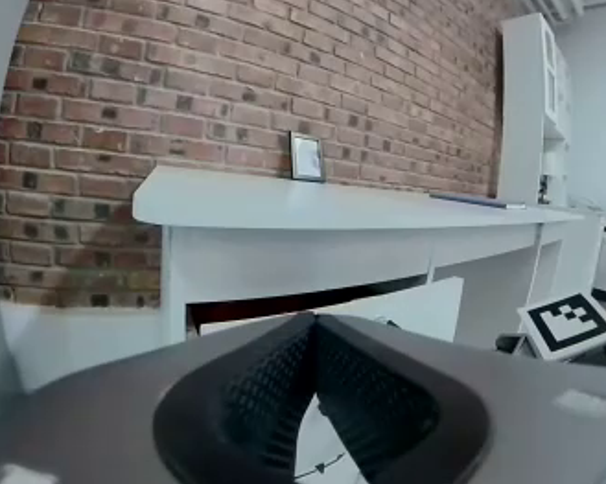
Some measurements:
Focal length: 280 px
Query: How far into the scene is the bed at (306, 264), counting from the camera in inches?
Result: I can't find the bed in this picture.
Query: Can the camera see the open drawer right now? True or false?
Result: true
